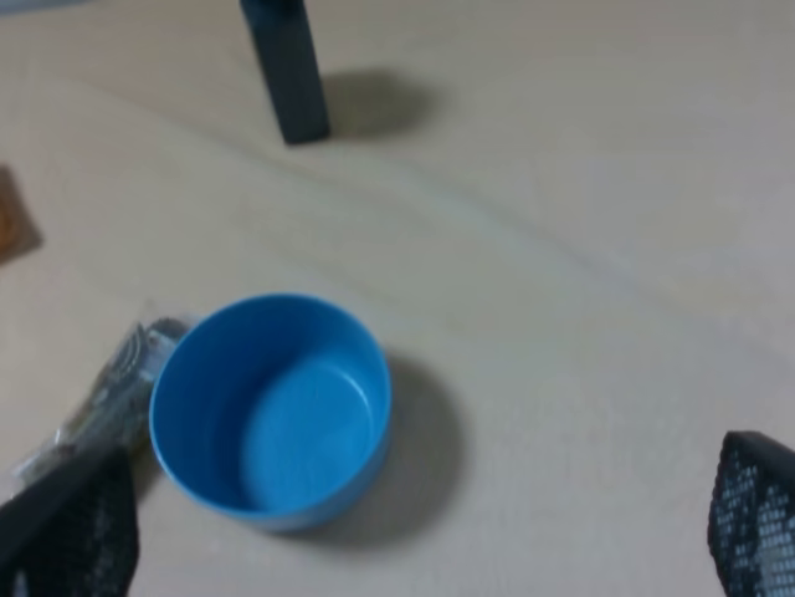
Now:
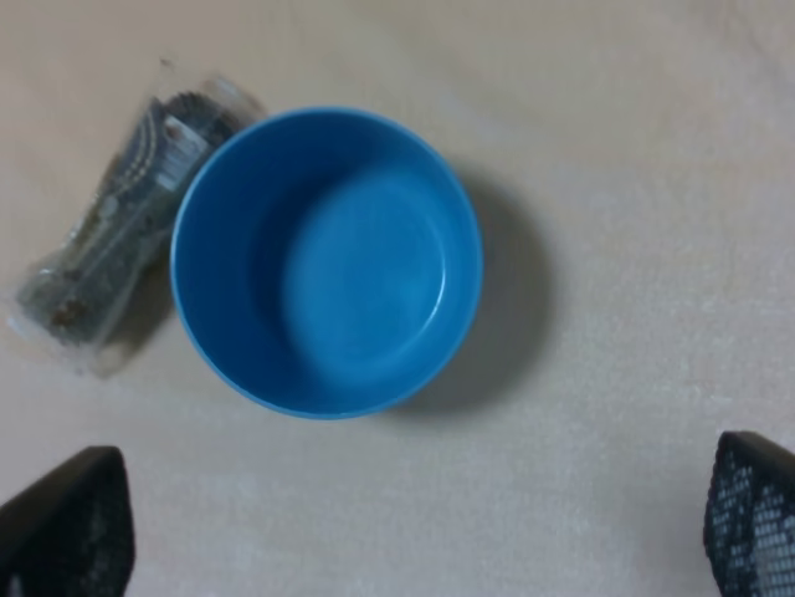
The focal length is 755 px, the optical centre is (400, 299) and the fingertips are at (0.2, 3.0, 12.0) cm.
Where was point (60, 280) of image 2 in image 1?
[58, 455]
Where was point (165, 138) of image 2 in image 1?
[147, 345]
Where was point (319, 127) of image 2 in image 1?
[264, 311]
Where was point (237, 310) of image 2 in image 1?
[203, 468]
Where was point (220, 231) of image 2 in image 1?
[189, 402]
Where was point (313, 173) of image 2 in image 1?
[263, 362]
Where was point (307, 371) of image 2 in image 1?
[263, 507]
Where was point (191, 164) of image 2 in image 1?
[167, 362]
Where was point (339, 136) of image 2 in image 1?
[281, 319]
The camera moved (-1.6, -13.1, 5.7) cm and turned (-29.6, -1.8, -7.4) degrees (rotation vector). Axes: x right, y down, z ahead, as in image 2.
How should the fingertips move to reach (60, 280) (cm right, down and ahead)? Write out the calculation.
Same point in image 1: (58, 455)
Lens distortion: small
With the camera's turn undone = (58, 455) rotated by (29.6, 1.8, 7.4) degrees = (81, 10)
Parallax in y = 10 - 280 = -270 px
Pixels from centre = 10 - 299 = -289 px
Depth = (focal length × move down - pixels from centre × move ahead) / parallax = (755 × (-13.1) - (-289) × 5.7) / (-270) = (-9890.5 - (-1647.3)) / (-270) = -8243.2 / (-270) = 30.5 cm
Right of the camera ≈ -13.6 cm
Down from the camera ≈ -0.7 cm
From the fingertips = (right, down, depth) - fingertips = (-13.6, -0.7, 30.5) - (0.2, 3.0, 12.0) = (-13.8, -3.7, 18.5) cm
Between the fingers? no
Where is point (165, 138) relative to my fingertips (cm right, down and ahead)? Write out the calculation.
Same point in image 1: (147, 345)
Lens distortion: small
With the camera's turn undone = (147, 345) rotated by (29.6, 1.8, 7.4) degrees = (167, -106)
Parallax in y = -106 - 138 = -244 px
Pixels from centre = -106 - 299 = -405 px
Depth = (focal length × move down - pixels from centre × move ahead) / parallax = (755 × (-13.1) - (-405) × 5.7) / (-244) = (-9890.5 - (-2308.5)) / (-244) = -7582 / (-244) = 31.1 cm
Right of the camera ≈ -9.6 cm
Down from the camera ≈ -6.5 cm
From the fingertips = (right, down, depth) - fingertips = (-9.6, -6.5, 31.1) - (0.2, 3.0, 12.0) = (-9.8, -9.5, 19.1) cm
Between the fingers? no
